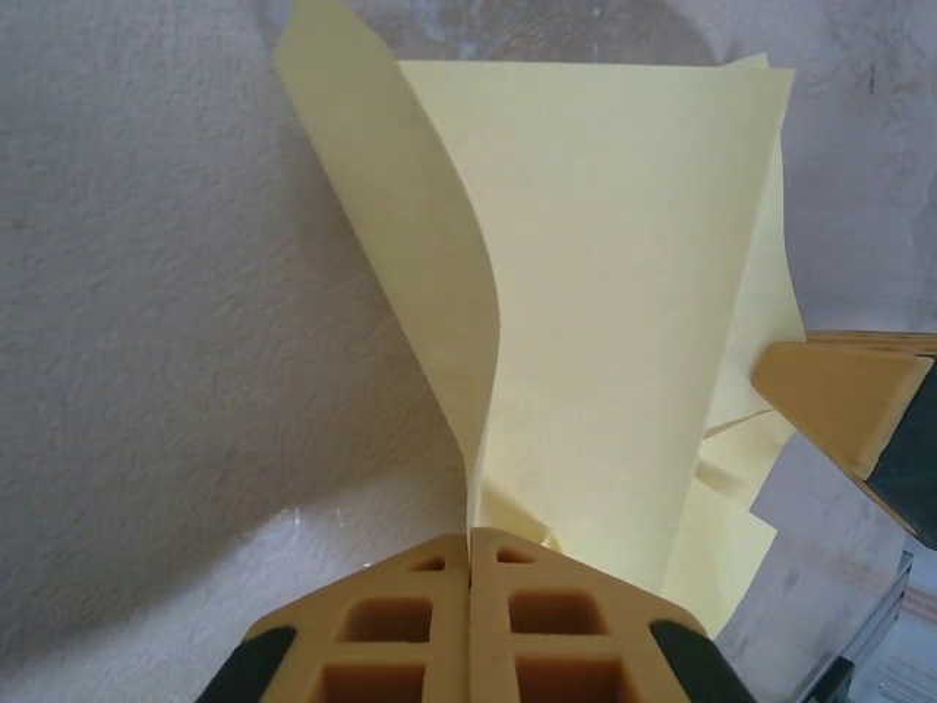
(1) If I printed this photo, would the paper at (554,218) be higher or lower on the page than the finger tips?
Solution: Higher.
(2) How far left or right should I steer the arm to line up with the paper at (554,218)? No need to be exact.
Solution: Right by 0.02 meters.
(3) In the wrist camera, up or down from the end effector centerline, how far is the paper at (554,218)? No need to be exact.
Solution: Up by 0.04 meters.
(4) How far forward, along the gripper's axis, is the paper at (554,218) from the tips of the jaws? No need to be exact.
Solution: Approximately 0.05 meters.
